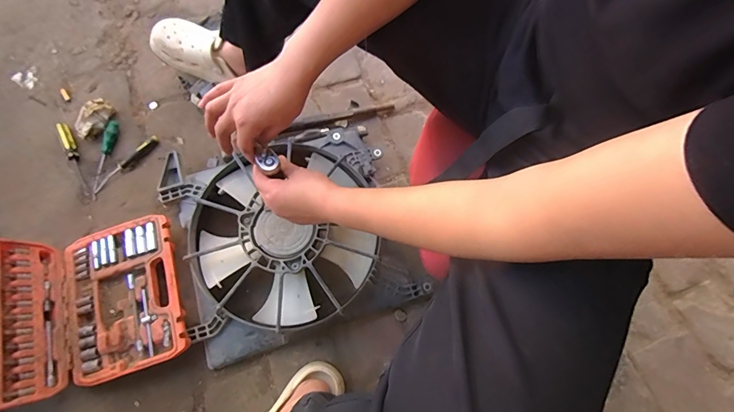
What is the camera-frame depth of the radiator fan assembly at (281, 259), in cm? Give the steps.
Edge pixels: (190, 328), (411, 251)
Physical size parallel to the image plane ≈ 42.1 cm
Size in the image = √((411 − 190)² + (328 − 251)²) = 234 px
Focal length ≈ 390 px
Depth = focal length × physical size ÷ size in the image = 390 × 42.1 ÷ 234 = 70.2 cm
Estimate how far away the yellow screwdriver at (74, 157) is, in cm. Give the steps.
Edge pixels: (59, 122), (89, 195)
Physical size parallel to the image plane ≈ 15.6 cm
Size in the image = √((89 − 59)² + (195 − 122)²) = 79 px
Depth = focal length × physical size ÷ size in the image = 390 × 15.6 ÷ 79 = 77.0 cm
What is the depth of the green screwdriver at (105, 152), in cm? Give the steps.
Edge pixels: (112, 117), (94, 196)
Physical size parallel to the image plane ≈ 16.2 cm
Size in the image = √((112 − 94)² + (196 − 117)²) = 81 px
Depth = focal length × physical size ÷ size in the image = 390 × 16.2 ÷ 81 = 78.0 cm
